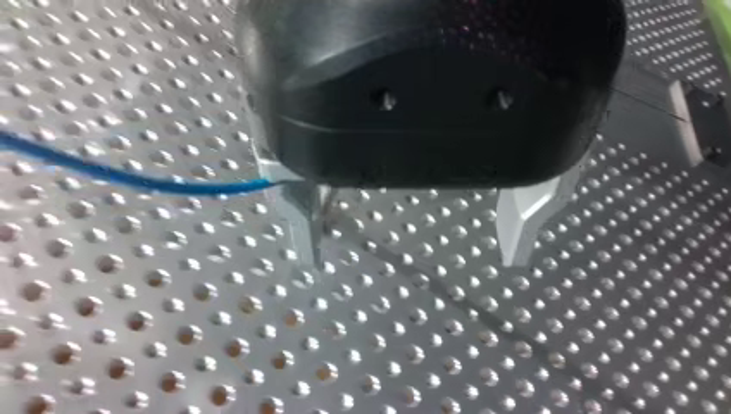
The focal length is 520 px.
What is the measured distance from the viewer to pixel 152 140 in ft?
0.85

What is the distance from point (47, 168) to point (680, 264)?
1.212 feet

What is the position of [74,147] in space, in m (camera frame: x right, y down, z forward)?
(-0.136, -0.035, 0.241)

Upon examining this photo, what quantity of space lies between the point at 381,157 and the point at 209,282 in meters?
0.16

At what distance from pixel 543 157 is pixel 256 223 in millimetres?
185

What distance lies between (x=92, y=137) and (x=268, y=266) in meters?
0.10

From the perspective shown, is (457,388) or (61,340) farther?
(457,388)

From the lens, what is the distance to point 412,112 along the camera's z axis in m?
0.08

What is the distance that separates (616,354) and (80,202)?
280mm

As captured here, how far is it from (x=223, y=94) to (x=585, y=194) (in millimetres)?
240

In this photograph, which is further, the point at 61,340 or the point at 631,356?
the point at 631,356

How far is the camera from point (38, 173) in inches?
9.02

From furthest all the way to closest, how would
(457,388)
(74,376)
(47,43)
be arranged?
(47,43), (457,388), (74,376)

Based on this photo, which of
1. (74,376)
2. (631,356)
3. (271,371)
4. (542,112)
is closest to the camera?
(542,112)

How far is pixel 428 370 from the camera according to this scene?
0.24 m

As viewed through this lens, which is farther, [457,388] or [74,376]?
[457,388]

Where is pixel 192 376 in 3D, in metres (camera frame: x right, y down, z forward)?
(-0.071, 0.061, 0.208)

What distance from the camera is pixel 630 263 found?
0.33 meters

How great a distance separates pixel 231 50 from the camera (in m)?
0.31

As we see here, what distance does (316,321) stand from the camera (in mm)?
237

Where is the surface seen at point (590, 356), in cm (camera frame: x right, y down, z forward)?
(11.7, 7.1, 28.2)

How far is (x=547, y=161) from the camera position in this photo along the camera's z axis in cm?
9.0

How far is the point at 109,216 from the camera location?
0.23 metres
